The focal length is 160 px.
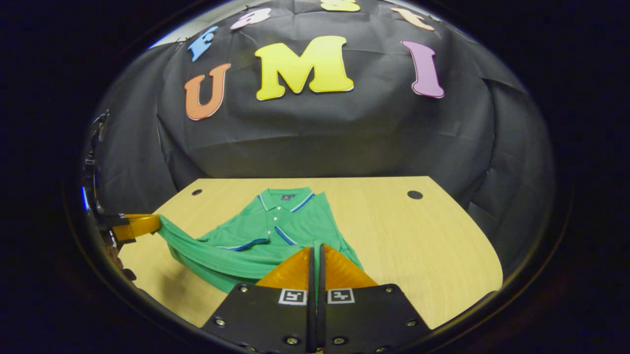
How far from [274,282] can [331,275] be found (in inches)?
1.55

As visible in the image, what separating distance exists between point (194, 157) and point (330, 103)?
70.4 cm

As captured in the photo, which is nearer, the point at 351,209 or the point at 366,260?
the point at 366,260

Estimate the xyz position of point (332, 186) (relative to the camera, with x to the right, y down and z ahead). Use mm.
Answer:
(54, 21, 529)

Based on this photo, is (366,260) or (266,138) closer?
(366,260)

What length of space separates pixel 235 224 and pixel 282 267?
31.4 cm

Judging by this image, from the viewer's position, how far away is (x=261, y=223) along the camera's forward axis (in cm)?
35.6

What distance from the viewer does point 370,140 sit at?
52.2 cm

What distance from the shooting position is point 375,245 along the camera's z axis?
0.28 m

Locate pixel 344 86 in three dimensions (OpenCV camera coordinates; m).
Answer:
(0.095, -0.367, 0.447)

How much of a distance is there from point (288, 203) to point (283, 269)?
34.4 cm

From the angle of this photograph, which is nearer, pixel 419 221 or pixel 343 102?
pixel 419 221

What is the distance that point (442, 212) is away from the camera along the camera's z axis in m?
0.33

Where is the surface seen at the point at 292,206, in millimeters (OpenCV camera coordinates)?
(-65, 79, 421)

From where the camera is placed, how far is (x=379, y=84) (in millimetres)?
418

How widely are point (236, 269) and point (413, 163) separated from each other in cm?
65.6

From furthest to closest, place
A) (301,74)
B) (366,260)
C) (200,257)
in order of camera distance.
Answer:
(301,74)
(366,260)
(200,257)

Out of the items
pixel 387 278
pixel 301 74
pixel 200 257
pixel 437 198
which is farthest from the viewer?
pixel 301 74

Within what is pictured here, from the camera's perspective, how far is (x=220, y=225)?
0.35 meters

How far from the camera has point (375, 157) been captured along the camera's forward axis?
0.55m

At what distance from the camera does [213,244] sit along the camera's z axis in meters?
0.28

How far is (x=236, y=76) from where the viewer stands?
455 mm

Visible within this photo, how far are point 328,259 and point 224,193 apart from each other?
54.9 cm
